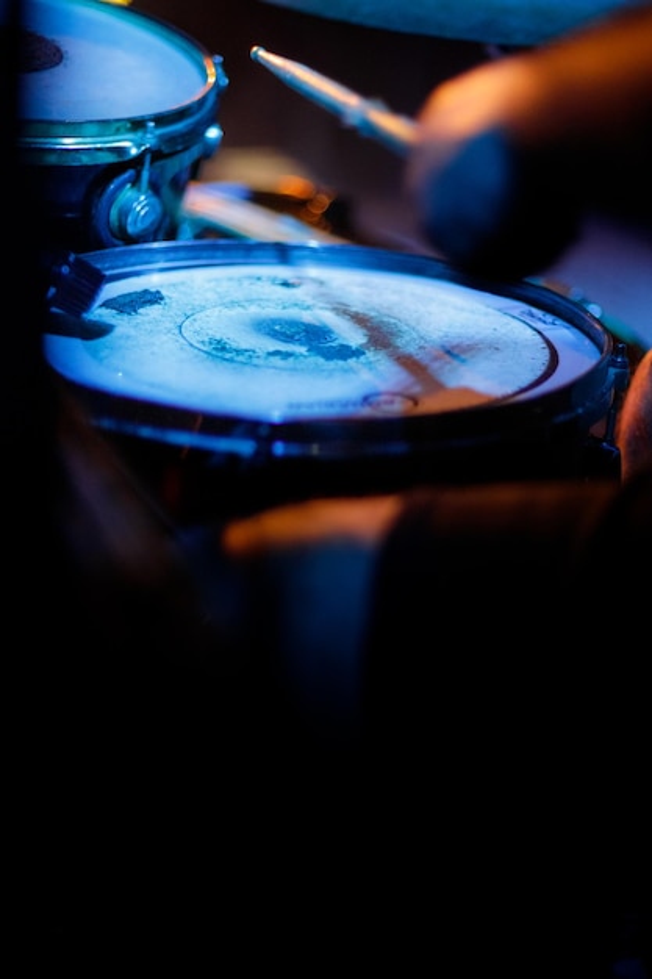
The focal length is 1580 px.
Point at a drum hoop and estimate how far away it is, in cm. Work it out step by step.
Pixel: (336, 432)
Opposite edges: (50, 310), (609, 394)
Span in the image = √((609 − 50)² + (394 − 310)²) = 565 px
True span ≈ 36.7 cm
Distance = focal length × true span ÷ span in the image = 1580 × 36.7 ÷ 565 = 102.6 cm
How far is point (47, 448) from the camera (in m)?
0.944
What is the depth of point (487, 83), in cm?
84.1
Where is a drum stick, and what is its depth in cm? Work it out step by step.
Pixel: (343, 102)
Opposite edges: (252, 50), (413, 141)
Span in the image = √((413 − 252)² + (141 − 50)²) = 185 px
True span ≈ 11.8 cm
Distance = focal length × true span ÷ span in the image = 1580 × 11.8 ÷ 185 = 100.8 cm
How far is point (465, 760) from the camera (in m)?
0.952
